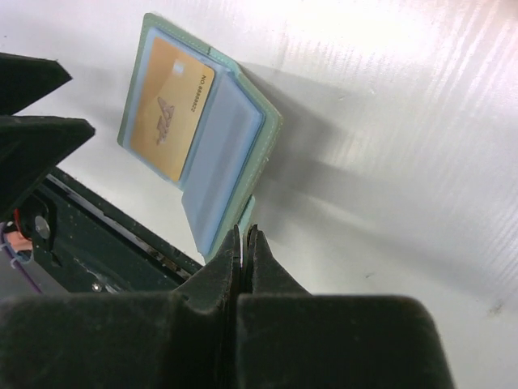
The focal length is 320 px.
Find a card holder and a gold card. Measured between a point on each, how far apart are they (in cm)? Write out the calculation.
Card holder: pixel (238, 127), depth ≈ 15.9 cm
Gold card: pixel (176, 80), depth ≈ 21.0 cm
Gap in the image plane ≈ 6.1 cm
Depth gap = 21.0 - 15.9 = 5.1 cm
Distance = √(gap in the image plane² + depth gap²) = √(6.1² + 5.1²) = 8.0 cm
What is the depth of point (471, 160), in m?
0.147
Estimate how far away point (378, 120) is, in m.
0.163
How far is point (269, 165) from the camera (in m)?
0.201
